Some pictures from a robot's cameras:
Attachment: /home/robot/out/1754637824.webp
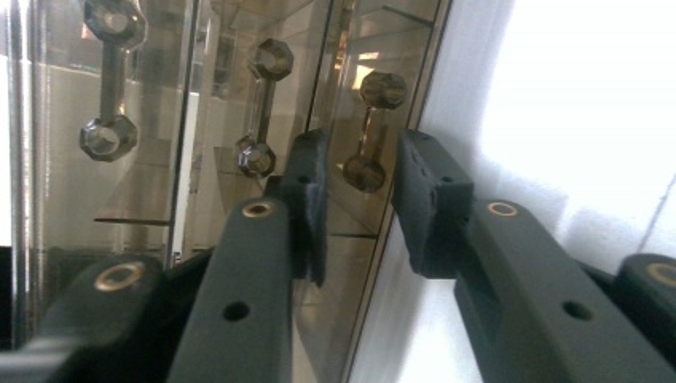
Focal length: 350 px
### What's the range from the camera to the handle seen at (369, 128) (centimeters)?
Depth: 10.0 centimeters.

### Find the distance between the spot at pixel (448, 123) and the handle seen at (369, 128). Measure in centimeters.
Best guess: 2.4 centimeters.

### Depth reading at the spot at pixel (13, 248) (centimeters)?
It's roughly 8.1 centimeters from the lens.

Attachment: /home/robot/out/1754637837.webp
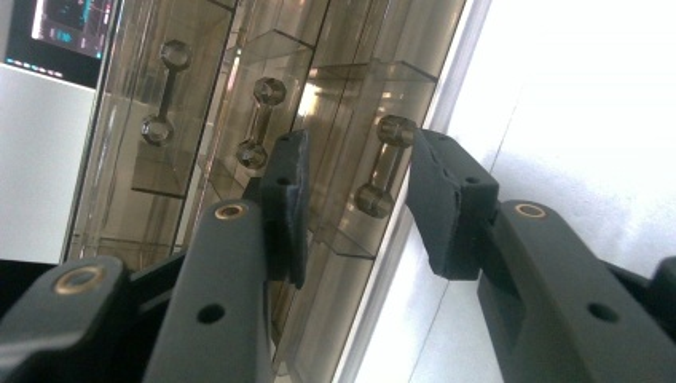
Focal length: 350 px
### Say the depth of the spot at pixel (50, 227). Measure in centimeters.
Roughly 125.3 centimeters from the viewpoint.

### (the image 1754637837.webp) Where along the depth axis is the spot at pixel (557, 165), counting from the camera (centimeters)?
9.1 centimeters, roughly.

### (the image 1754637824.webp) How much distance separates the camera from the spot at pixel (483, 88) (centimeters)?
Its depth is about 9.1 centimeters.

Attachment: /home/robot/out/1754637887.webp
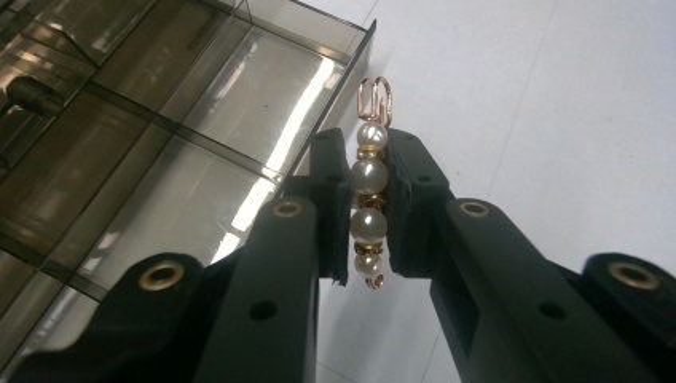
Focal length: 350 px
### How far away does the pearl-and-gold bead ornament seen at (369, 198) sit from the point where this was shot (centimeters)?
10.1 centimeters.

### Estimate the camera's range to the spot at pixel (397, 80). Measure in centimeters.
It's about 17.6 centimeters away.

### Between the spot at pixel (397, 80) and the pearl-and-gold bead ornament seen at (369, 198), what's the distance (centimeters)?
It comes to 9.7 centimeters.

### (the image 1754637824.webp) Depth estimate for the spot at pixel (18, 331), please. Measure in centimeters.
8.0 centimeters.

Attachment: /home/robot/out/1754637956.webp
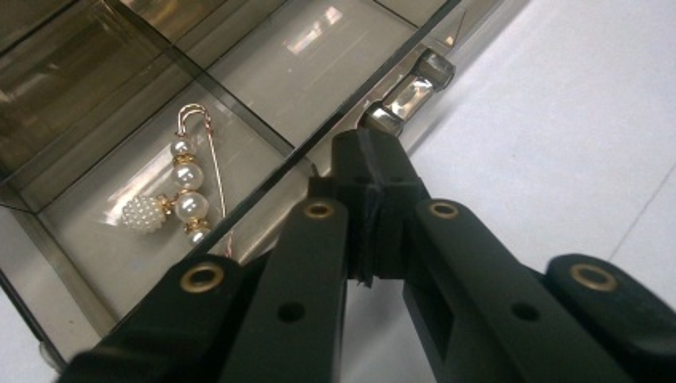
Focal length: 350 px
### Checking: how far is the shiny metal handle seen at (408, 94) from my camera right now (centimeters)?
Depth: 10.4 centimeters.

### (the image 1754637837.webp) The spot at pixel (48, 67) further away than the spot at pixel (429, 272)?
yep

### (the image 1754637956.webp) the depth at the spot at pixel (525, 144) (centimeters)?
Roughly 11.2 centimeters.

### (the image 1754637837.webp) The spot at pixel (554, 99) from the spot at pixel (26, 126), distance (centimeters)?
That's roughly 160.2 centimeters.

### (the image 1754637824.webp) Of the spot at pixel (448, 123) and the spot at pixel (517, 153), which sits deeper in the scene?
The spot at pixel (448, 123) is farther.

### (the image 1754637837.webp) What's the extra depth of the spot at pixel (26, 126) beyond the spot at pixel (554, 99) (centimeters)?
The spot at pixel (26, 126) is 110.2 centimeters farther back.

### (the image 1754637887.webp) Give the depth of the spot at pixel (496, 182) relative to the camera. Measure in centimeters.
It's about 15.8 centimeters away.

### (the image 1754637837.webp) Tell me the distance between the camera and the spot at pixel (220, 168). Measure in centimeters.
It's about 12.6 centimeters away.

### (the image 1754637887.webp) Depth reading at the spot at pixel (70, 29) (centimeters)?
Maybe 11.5 centimeters.

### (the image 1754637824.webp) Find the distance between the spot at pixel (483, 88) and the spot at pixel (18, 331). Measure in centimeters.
approx 12.8 centimeters

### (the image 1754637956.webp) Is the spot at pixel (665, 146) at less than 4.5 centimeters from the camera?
nope

